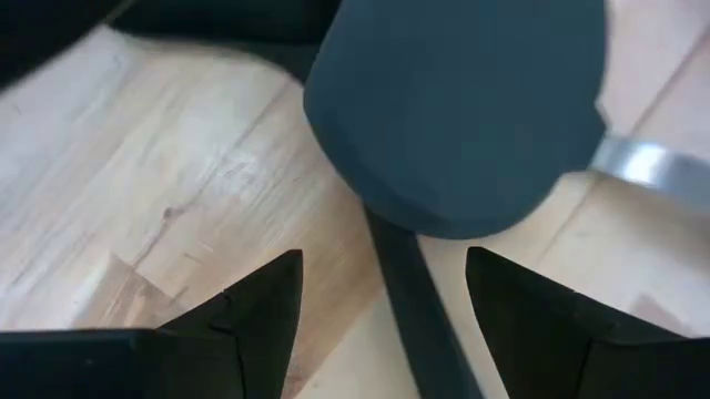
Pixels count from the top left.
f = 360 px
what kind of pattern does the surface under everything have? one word woodgrain
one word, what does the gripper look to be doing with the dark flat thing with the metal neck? reaching
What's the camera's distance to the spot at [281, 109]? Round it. 0.14 m.
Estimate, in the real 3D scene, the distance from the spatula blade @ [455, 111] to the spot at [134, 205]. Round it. 0.12 m.
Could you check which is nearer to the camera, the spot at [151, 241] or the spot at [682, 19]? The spot at [151, 241].
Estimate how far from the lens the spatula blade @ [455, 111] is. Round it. 0.11 m.
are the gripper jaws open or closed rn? open
